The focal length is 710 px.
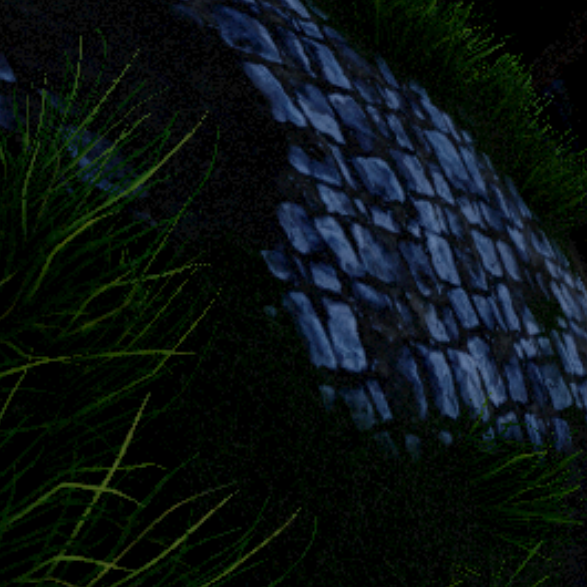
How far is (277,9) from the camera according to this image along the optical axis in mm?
4654

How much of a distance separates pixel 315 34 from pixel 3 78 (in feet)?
8.01

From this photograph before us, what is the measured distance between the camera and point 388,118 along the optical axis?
4.73 meters

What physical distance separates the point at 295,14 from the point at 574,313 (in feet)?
9.89

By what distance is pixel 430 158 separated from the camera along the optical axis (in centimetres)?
490

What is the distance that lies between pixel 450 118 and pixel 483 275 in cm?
164

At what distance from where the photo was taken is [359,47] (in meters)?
5.13

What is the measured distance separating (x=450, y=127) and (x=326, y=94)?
1527 mm

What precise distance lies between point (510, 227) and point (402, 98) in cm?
123

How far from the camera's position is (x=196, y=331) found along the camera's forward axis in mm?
2514

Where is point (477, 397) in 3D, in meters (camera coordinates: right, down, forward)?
(1.01, 0.57, 3.70)

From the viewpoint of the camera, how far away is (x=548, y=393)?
4495 mm

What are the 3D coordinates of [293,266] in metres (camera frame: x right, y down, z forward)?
(0.03, -0.09, 3.13)

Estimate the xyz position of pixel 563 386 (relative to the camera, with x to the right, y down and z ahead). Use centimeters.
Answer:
(192, 65, 472)

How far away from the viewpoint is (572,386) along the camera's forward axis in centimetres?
482

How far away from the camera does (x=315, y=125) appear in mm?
4057

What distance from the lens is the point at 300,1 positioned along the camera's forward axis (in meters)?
5.00
